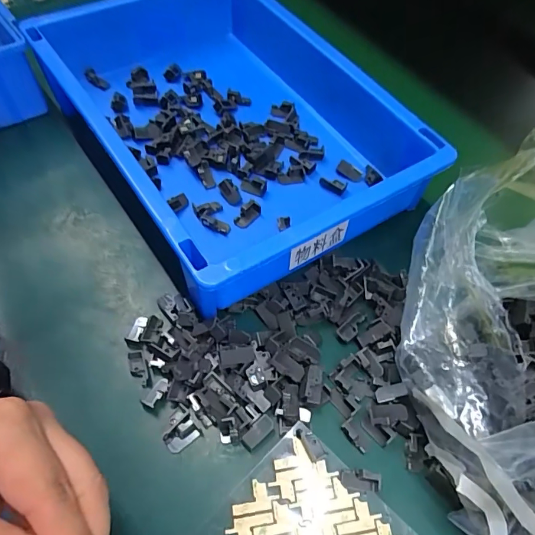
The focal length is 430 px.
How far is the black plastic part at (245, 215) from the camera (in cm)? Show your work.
Endpoints: (235, 225), (258, 203)
True size ~ 2.5 cm
Size in the image = sqrt((258 - 235)**2 + (225 - 203)**2) = 32 px
Depth = focal length * true size / size in the image = 430 * 2.5 / 32 = 33.6 cm
